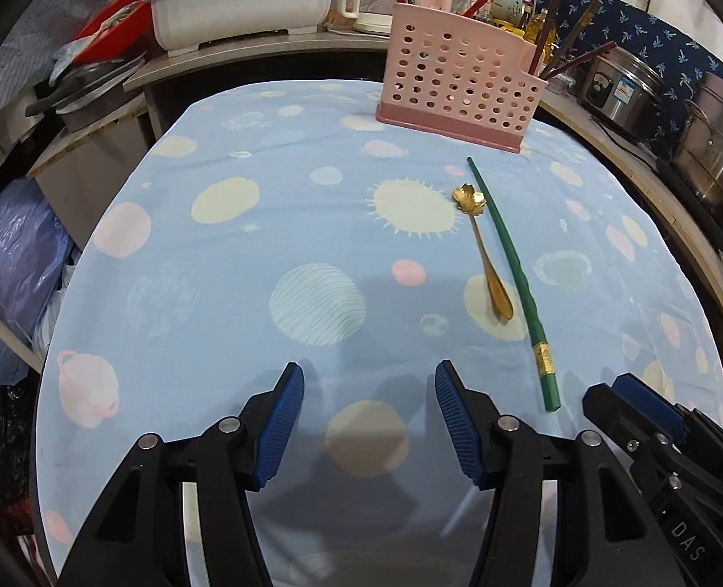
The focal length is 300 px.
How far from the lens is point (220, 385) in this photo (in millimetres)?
119

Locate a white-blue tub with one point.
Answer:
(242,11)

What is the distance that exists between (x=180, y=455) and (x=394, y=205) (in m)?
0.190

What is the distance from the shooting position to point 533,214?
22.0cm

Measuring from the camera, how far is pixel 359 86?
37.0 cm

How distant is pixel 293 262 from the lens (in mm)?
163

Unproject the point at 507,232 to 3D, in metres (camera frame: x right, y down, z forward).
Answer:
(0.108, -0.045, 0.197)

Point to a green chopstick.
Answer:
(522, 286)

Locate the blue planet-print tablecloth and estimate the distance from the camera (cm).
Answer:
(222,275), 15.3 cm

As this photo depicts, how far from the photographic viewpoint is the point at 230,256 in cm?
16.1

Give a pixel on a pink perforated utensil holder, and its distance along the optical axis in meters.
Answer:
[456,78], 0.238 meters

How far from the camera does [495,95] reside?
0.245 m

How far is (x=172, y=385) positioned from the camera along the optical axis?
0.376ft

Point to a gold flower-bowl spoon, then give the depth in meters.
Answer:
(485, 251), 0.186 meters

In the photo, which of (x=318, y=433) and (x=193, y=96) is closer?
(x=318, y=433)

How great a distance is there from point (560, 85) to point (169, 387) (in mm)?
979

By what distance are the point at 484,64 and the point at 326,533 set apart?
1.246 feet

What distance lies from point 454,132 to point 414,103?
0.058 meters

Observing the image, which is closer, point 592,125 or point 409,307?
point 409,307

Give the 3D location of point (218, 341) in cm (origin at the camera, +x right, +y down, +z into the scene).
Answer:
(-7.0, 2.4, 13.1)

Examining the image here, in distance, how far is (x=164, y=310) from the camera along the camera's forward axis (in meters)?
0.136

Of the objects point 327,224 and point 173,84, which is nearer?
point 327,224
